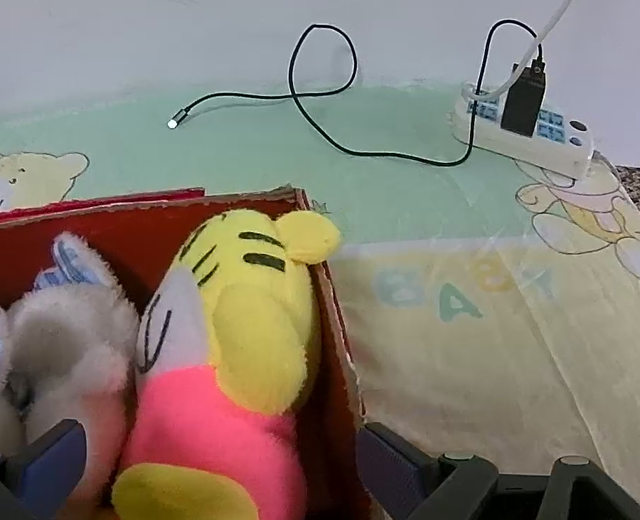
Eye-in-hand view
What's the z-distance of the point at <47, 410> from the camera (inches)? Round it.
~8 inches

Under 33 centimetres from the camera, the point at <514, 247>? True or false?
False

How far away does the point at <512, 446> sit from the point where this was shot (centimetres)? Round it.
~32 centimetres

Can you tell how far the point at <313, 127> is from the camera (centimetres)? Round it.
~58 centimetres

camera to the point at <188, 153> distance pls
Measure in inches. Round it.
~21 inches

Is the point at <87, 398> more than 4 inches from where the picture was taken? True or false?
True

